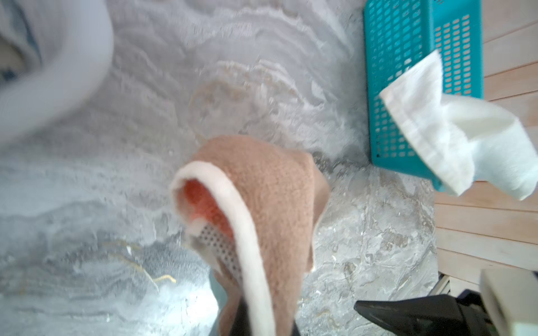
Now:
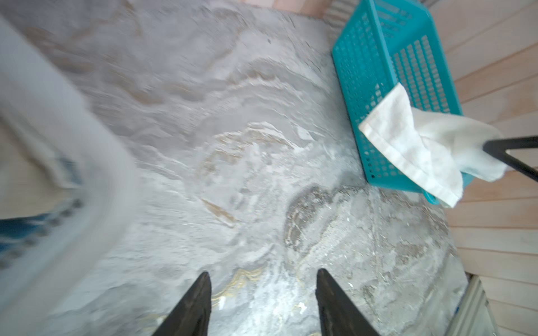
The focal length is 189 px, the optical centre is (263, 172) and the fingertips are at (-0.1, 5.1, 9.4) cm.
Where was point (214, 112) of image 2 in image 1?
[222, 34]
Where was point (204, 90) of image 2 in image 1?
[215, 3]
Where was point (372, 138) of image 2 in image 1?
[391, 108]
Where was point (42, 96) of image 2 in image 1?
out of view
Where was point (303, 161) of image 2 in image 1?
[311, 121]
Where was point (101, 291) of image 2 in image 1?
[61, 203]
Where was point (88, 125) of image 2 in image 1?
out of view
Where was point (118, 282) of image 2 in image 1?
[83, 197]
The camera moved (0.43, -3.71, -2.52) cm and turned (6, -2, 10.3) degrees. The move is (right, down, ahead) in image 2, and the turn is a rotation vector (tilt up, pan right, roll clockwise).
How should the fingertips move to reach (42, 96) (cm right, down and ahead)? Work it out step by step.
In image 1: out of view, so can't triangulate
Depth ≈ 9.8 cm
Right of the camera ≈ -11.6 cm
Down from the camera ≈ -3.7 cm
From the fingertips = (right, down, depth) - fingertips = (-11.6, -3.7, 9.8) - (-0.1, 5.1, 9.4) = (-11.5, -8.8, 0.4) cm
Is that point where the fingertips would close? no
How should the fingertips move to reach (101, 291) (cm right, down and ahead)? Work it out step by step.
In image 1: (61, 203)
Lens distortion: small, but non-square pixels can throw off triangulation
Depth ≈ 17.0 cm
Right of the camera ≈ -14.7 cm
Down from the camera ≈ 10.1 cm
From the fingertips = (right, down, depth) - fingertips = (-14.7, 10.1, 17.0) - (-0.1, 5.1, 9.4) = (-14.6, 5.0, 7.6) cm
Is that point where the fingertips would close? no
